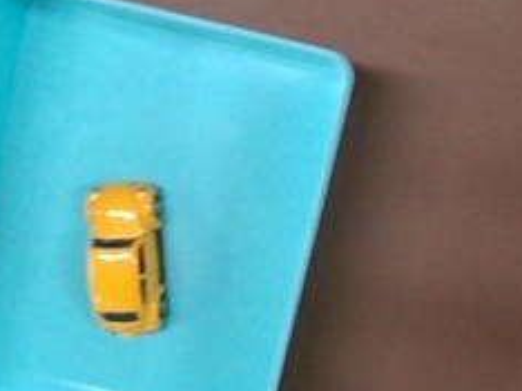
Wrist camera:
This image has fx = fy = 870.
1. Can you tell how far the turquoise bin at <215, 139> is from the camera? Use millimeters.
581
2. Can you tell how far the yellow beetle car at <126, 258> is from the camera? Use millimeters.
562
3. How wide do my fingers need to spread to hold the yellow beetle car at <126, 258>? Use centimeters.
4.7
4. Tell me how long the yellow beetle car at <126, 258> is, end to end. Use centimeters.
10.3
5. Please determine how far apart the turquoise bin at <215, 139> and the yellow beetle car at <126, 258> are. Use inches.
3.8
